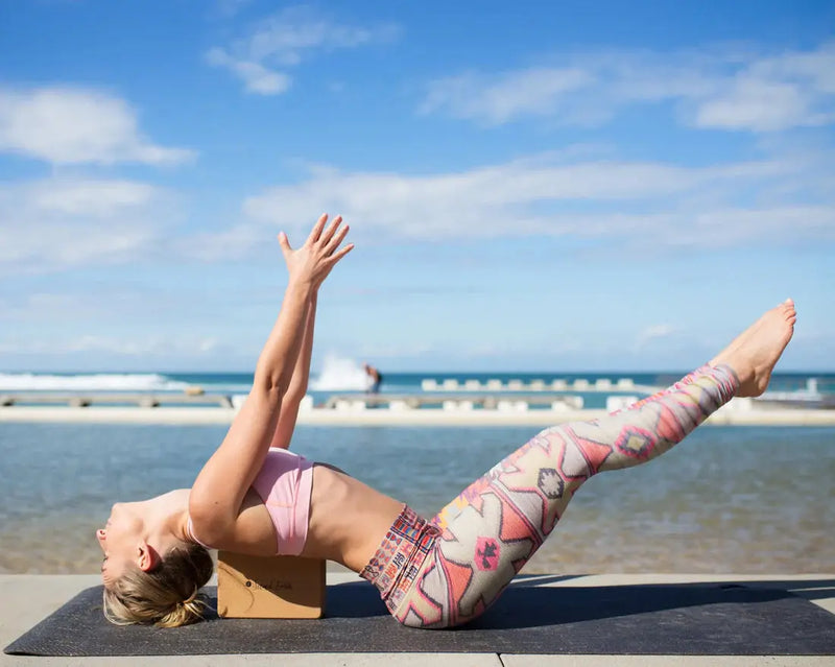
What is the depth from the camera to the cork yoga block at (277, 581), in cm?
275.0
